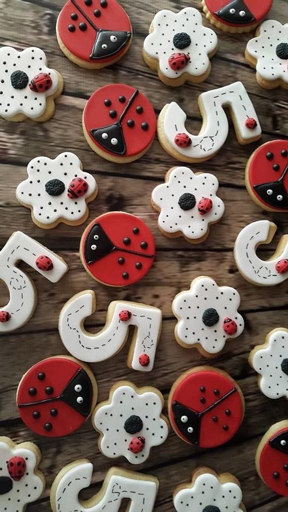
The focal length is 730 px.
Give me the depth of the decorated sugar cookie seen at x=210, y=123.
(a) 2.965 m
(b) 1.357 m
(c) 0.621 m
(c)

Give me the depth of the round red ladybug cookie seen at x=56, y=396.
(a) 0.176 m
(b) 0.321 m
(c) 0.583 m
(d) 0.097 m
(c)

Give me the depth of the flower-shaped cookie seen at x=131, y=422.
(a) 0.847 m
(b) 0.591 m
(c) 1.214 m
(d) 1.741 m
(b)

